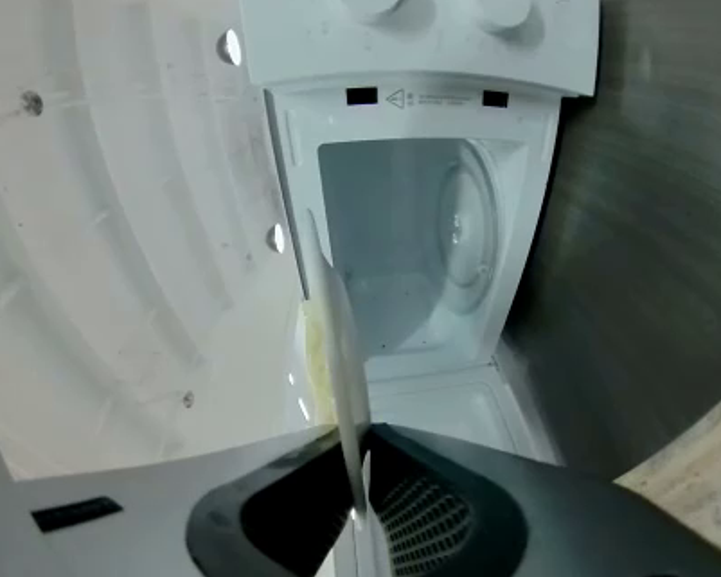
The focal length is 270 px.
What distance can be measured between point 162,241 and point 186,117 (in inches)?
88.20

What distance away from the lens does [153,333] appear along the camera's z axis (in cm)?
332.1

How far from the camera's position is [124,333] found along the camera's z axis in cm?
280.2

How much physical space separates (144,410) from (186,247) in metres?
2.634

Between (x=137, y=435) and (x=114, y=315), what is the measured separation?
5.059 ft

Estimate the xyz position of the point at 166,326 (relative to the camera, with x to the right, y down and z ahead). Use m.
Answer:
(-2.927, 0.556, 3.589)

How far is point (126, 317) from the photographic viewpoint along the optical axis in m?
2.869

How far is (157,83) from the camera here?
118.83 inches

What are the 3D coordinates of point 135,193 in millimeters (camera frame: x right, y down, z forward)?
(-3099, -1325, 3039)

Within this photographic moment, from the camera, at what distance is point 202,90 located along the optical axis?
405.8 cm

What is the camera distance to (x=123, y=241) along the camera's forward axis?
287.1 cm

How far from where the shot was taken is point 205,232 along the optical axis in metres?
4.655

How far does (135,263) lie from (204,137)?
9.087ft

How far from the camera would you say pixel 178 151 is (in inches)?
148.78

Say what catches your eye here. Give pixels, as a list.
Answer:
- plate (333, 347)
